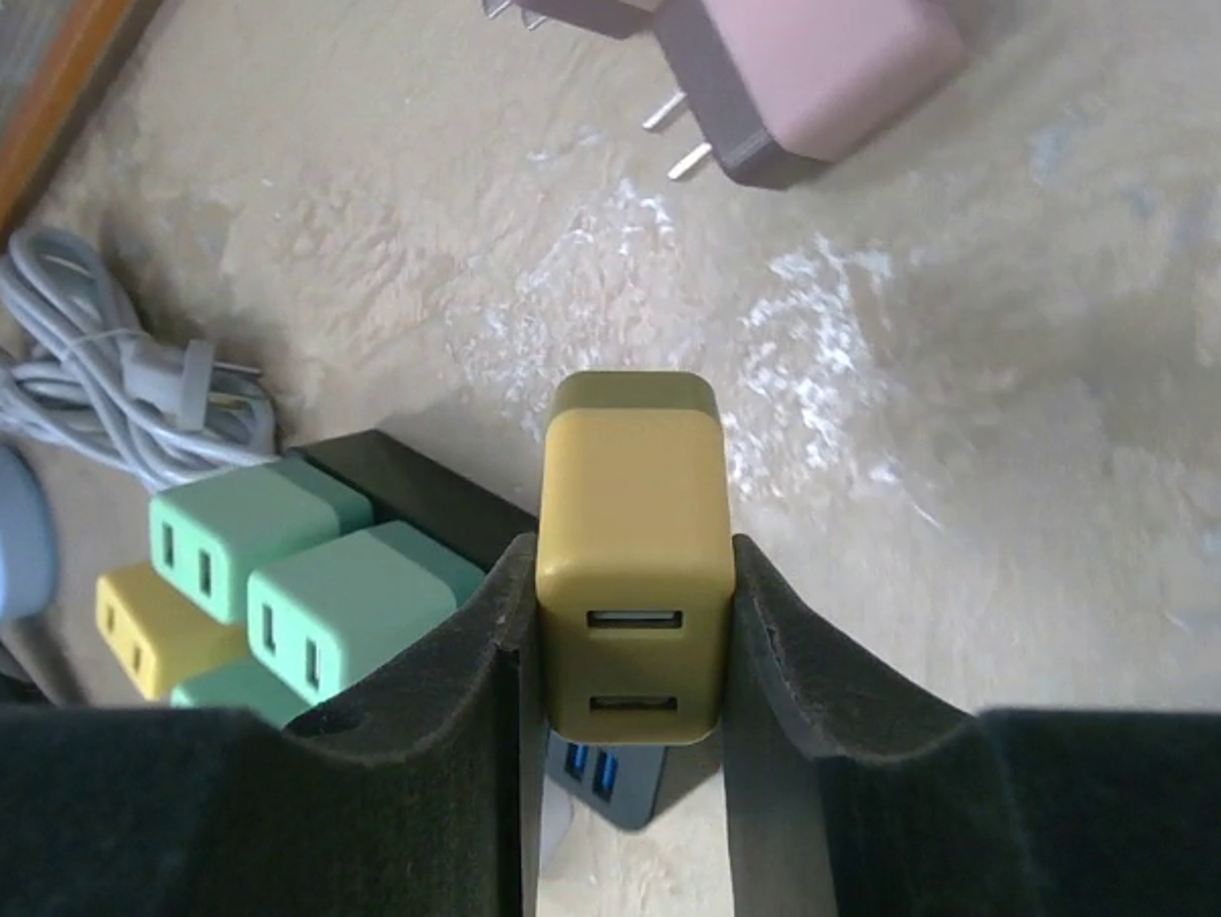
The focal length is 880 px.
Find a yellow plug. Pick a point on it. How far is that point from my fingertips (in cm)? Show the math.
Where the fingertips would meet: pixel (637, 551), depth ≈ 15.0 cm
Yellow plug: pixel (633, 548), depth ≈ 11.1 cm
Ahead = object depth - fingertip depth = 11.1 - 15.0 = -3.9 cm
Right of the fingertips ≈ 0.0 cm
Down from the fingertips ≈ -0.4 cm
Straight-line distance = √(ahead² + right² + down²) = √((-3.9)² + 0.0² + (-0.4)²) = 3.9 cm
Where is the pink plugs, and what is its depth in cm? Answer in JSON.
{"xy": [796, 51], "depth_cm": 15.4}
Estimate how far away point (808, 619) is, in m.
0.103
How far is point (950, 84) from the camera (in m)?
0.167
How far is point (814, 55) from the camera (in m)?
0.153
